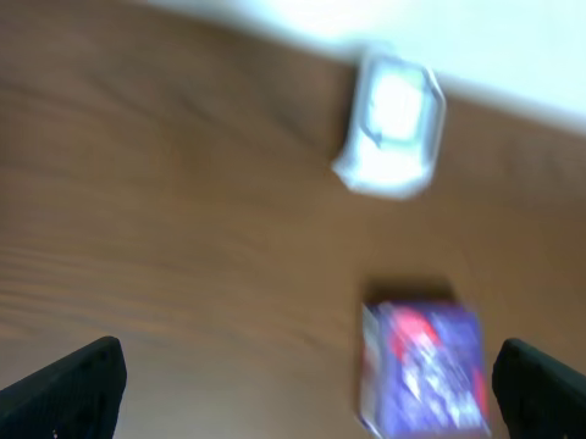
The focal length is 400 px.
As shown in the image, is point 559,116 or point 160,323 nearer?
point 160,323

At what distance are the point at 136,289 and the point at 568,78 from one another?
553mm

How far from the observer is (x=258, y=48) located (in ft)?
1.452

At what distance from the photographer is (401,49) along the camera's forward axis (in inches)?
17.71

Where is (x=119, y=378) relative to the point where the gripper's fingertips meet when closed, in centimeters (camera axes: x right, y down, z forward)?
(-4.7, 0.7, 0.8)

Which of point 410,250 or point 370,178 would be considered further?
point 410,250

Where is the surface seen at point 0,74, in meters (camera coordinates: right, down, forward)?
(-0.258, -0.128, 0.356)

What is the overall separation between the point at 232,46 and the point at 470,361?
16.49 inches

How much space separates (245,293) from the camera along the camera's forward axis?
0.399m

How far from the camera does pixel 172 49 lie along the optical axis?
410 millimetres

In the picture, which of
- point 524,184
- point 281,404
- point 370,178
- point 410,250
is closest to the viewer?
point 281,404

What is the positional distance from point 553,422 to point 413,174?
360 mm

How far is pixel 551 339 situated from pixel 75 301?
573mm

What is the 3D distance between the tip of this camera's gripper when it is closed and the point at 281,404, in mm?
333

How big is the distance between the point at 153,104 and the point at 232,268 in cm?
18.1

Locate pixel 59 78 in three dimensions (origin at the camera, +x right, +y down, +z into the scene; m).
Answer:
(-0.216, -0.130, 0.371)

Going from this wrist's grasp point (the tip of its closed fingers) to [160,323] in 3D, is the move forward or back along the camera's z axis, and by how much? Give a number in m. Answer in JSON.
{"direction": "forward", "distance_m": 0.274}

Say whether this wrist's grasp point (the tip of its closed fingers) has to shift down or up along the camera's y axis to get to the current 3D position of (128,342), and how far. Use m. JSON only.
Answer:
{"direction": "down", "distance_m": 0.076}

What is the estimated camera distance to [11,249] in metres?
0.340

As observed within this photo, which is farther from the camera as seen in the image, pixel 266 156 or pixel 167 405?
pixel 266 156

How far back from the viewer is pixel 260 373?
0.392 m

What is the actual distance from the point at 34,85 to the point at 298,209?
10.71 inches

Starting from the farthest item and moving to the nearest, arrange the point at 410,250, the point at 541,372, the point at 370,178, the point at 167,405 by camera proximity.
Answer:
the point at 410,250 → the point at 370,178 → the point at 167,405 → the point at 541,372

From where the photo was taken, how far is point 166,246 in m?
0.381

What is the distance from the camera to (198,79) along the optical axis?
0.415 metres

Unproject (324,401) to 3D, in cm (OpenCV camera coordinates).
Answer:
(3.2, 18.9, 40.7)

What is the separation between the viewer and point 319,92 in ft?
1.514
